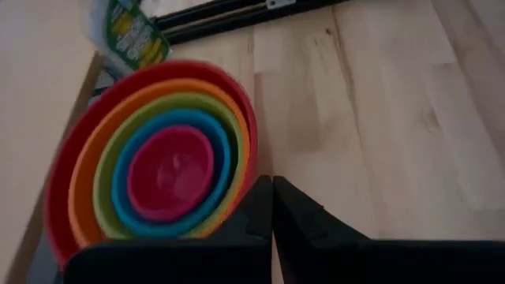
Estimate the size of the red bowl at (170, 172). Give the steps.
Actual span ≈ 11.3 cm
Edges: (170, 127), (170, 221)
Span in pixels = 221 − 127 = 94 px
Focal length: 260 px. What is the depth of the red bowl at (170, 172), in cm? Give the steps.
Distance from the camera = focal length × actual span / span in pixels = 260 × 11.3 / 94 = 31.3 cm
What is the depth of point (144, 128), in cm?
32.3
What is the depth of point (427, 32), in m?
0.35
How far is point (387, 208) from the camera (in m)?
0.28
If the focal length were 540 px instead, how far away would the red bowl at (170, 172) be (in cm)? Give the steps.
Distance from the camera = focal length × actual span / span in pixels = 540 × 11.3 / 94 = 64.9 cm
